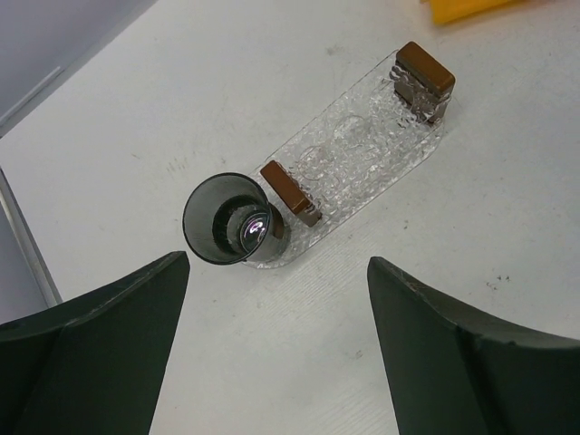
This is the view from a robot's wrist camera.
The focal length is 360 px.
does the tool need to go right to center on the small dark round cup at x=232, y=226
no

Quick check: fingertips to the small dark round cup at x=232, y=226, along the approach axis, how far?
15.7 cm

